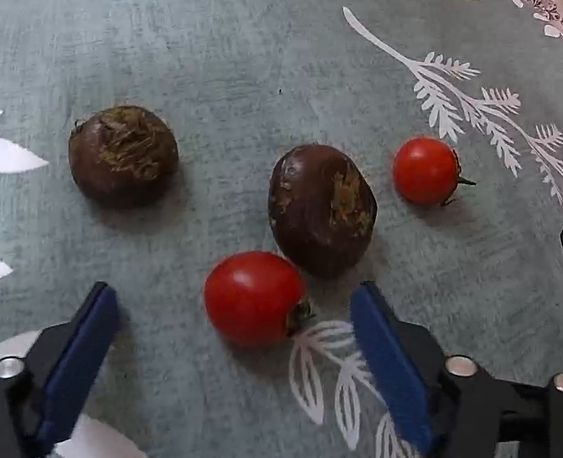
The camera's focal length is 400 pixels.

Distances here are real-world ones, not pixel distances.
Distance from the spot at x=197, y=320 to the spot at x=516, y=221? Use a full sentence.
The vector from the spot at x=516, y=221 to the spot at x=197, y=320 has a length of 15.0 centimetres.

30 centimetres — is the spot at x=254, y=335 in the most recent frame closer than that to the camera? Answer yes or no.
Yes

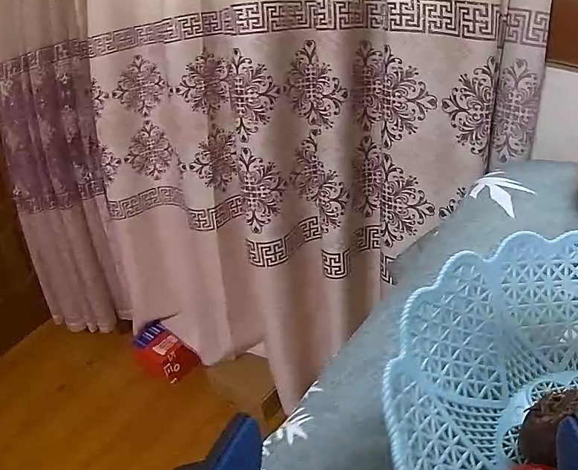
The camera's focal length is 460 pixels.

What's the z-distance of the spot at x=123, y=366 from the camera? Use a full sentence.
From where the picture was taken, the spot at x=123, y=366 is about 131.0 centimetres away.

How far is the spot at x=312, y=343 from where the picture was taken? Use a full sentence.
The depth of the spot at x=312, y=343 is 93.3 centimetres.

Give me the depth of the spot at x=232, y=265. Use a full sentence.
The spot at x=232, y=265 appears at a camera distance of 102.7 centimetres.

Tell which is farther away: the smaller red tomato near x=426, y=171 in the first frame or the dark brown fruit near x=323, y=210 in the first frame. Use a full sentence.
Measured from the camera, the farther of the smaller red tomato near x=426, y=171 in the first frame and the dark brown fruit near x=323, y=210 in the first frame is the smaller red tomato.

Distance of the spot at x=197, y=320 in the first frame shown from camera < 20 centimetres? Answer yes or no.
Yes

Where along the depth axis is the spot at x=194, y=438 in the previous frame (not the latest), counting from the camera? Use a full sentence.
The spot at x=194, y=438 in the previous frame (not the latest) lies at roughly 10.5 centimetres from the camera.

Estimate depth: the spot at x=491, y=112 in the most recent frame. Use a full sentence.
From the lens, the spot at x=491, y=112 in the most recent frame is about 54.8 centimetres away.

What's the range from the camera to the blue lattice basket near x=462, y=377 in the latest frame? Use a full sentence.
As far as I can tell, the blue lattice basket near x=462, y=377 in the latest frame is 19.6 centimetres from the camera.

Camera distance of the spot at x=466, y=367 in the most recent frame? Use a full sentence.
As far as I can tell, the spot at x=466, y=367 in the most recent frame is 20.0 centimetres from the camera.

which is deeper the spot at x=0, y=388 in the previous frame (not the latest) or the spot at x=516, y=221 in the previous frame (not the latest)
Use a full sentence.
From the camera's viewpoint, the farther of the spot at x=0, y=388 in the previous frame (not the latest) and the spot at x=516, y=221 in the previous frame (not the latest) is the spot at x=516, y=221 in the previous frame (not the latest).

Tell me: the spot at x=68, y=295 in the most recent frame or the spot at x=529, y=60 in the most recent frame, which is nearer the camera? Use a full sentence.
Of the spot at x=529, y=60 in the most recent frame and the spot at x=68, y=295 in the most recent frame, the one nearer the lens is the spot at x=529, y=60 in the most recent frame.

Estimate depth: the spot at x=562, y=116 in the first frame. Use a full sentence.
The picture puts the spot at x=562, y=116 in the first frame at a depth of 22.8 centimetres.

